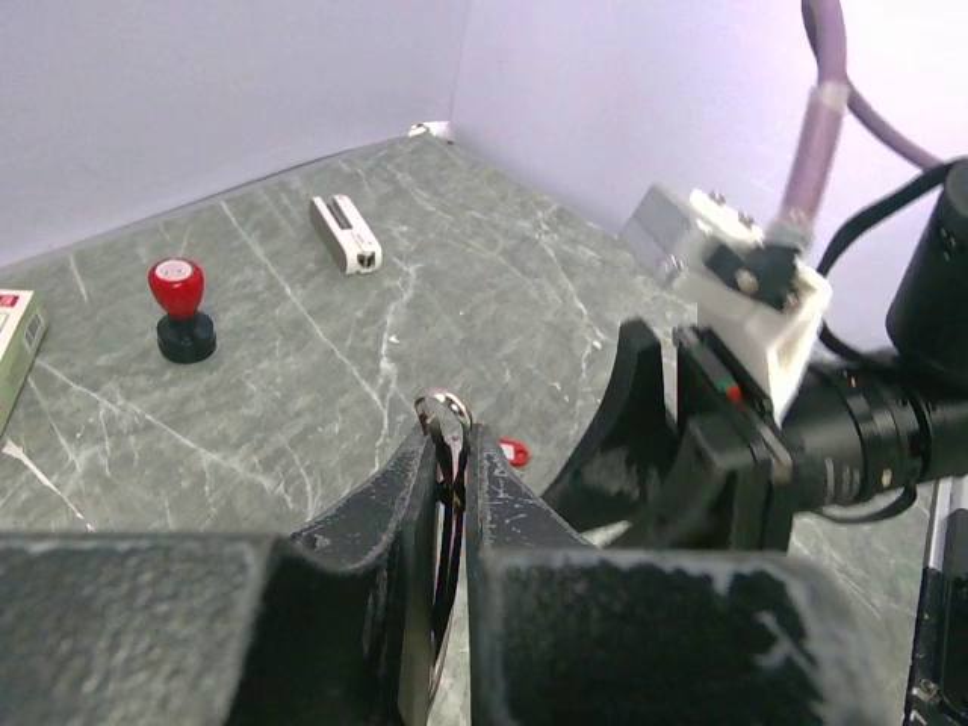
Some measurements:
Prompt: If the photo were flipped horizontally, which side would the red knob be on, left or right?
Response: right

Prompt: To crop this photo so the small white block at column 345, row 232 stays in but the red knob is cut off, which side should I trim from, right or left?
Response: left

